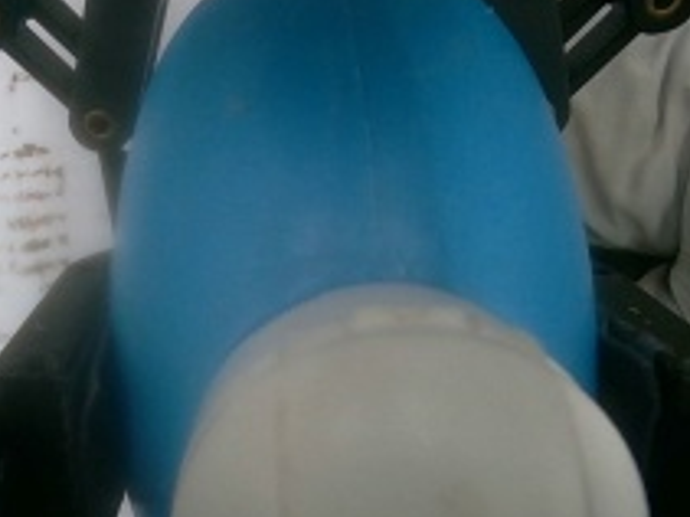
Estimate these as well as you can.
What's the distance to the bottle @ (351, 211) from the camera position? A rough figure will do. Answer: approx. 7 cm
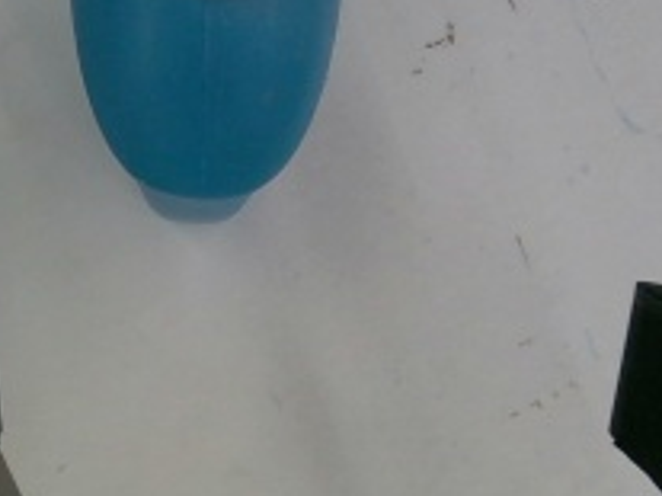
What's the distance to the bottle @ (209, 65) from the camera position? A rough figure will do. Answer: approx. 13 cm
